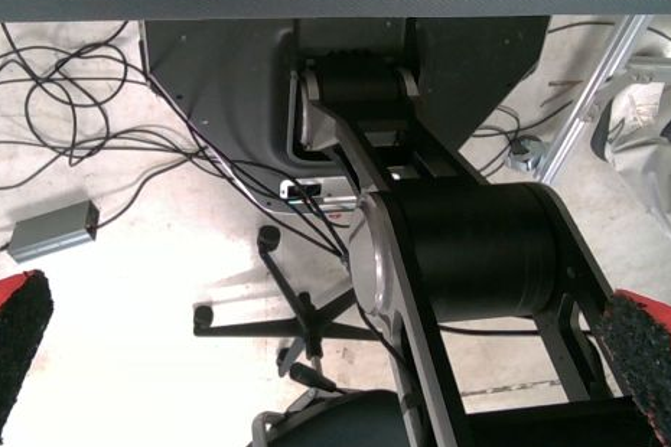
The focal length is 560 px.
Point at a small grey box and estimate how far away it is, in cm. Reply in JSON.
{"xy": [52, 231], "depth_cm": 133.0}
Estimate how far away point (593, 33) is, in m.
1.241
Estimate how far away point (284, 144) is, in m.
0.907
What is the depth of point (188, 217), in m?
1.431
